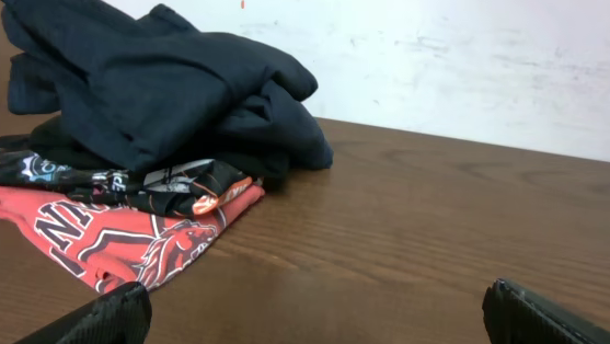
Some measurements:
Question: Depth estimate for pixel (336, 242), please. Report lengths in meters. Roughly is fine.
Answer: 0.36 meters

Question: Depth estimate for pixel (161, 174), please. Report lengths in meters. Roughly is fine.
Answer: 0.32 meters

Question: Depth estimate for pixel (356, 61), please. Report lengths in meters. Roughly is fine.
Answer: 0.57 meters

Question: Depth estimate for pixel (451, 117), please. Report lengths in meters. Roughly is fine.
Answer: 0.58 meters

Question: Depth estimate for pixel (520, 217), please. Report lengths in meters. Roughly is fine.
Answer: 0.42 meters

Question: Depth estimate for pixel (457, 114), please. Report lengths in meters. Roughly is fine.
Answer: 0.58 meters

